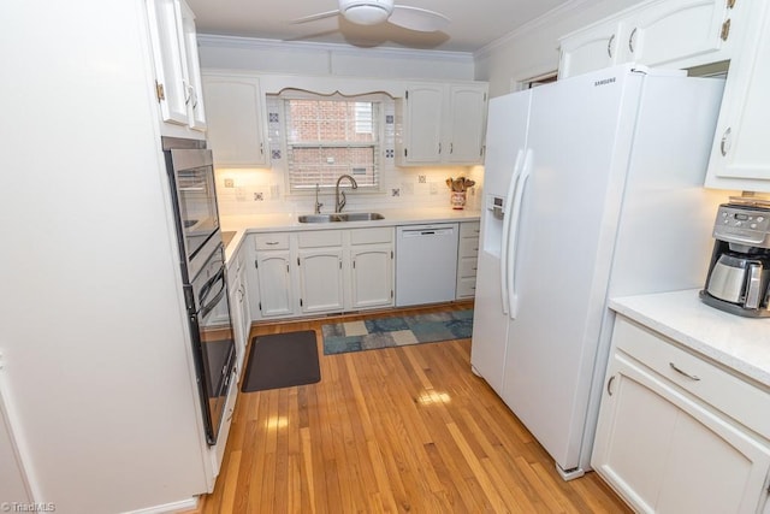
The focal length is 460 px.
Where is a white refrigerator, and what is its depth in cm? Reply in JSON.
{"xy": [586, 235], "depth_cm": 192.3}
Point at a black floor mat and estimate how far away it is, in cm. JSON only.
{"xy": [282, 361], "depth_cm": 304.3}
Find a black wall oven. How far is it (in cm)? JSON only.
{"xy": [201, 272], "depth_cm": 198.7}
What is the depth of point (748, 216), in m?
1.730
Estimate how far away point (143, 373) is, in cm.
182.1
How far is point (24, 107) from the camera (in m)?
1.561
